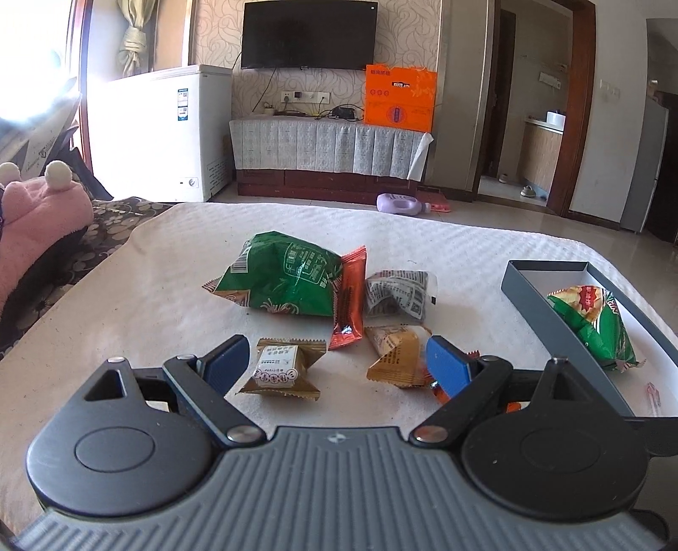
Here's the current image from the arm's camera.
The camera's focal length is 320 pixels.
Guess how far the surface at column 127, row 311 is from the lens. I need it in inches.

11.5 inches

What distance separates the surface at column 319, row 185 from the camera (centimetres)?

195.7 centimetres

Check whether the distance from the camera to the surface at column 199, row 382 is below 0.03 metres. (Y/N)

N

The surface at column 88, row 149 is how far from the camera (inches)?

63.1 inches

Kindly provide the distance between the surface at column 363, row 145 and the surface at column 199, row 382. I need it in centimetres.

187.4 centimetres

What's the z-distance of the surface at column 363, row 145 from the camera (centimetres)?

179.0 centimetres

